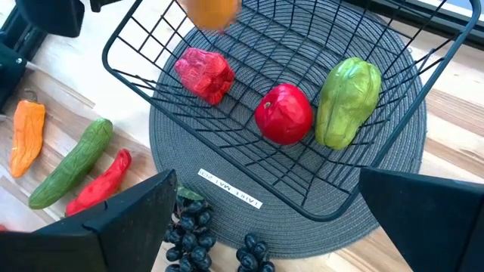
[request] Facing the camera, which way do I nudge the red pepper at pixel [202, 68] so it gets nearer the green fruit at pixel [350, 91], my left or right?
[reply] left
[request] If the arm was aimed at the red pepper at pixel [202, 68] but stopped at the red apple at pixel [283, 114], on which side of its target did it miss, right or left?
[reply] right
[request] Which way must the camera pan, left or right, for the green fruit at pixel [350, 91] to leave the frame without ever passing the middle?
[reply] left
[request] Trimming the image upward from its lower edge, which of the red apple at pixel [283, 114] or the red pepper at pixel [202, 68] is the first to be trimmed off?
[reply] the red apple
